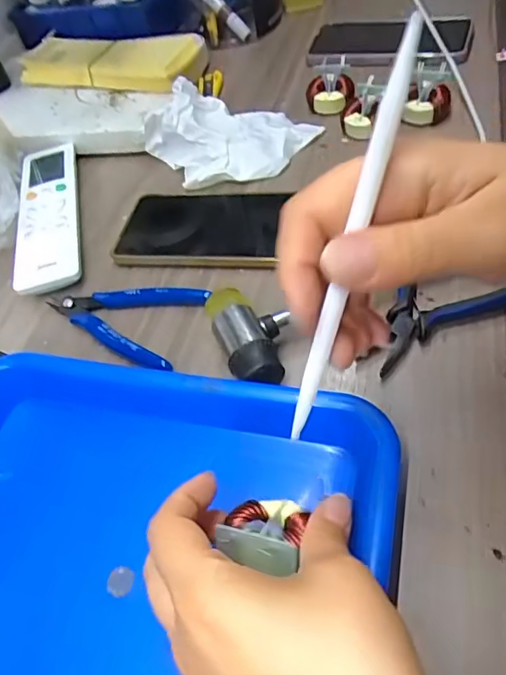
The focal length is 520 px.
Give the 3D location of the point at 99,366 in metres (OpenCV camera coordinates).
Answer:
(-0.089, 0.017, 0.302)

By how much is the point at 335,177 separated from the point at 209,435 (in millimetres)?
170

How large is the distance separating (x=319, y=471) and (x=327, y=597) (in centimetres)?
10.6

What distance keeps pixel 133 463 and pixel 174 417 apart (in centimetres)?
3.5

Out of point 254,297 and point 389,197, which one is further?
point 254,297

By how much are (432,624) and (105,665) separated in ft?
0.506

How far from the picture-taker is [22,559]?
0.268 metres

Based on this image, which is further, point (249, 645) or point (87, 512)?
point (87, 512)

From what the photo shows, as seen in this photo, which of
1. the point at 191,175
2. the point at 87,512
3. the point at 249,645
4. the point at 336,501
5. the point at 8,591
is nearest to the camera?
the point at 249,645

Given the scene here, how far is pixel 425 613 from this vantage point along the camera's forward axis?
0.253 meters

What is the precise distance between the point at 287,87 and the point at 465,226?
20.35 inches

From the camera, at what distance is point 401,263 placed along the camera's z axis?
0.524 feet

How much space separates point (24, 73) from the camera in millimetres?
562

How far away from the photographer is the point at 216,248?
0.654m

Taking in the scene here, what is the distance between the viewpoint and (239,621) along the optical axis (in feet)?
0.515

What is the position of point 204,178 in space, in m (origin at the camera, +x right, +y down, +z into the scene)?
(-0.041, -0.132, 0.439)

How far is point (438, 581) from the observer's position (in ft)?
0.843

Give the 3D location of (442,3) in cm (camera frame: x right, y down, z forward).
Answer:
(22.4, -39.6, 63.4)

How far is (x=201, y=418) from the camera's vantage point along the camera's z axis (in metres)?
0.292

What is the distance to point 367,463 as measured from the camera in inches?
9.74

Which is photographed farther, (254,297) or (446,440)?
(254,297)

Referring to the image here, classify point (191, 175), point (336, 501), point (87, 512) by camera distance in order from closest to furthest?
point (336, 501) → point (87, 512) → point (191, 175)

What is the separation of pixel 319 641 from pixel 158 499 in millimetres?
147
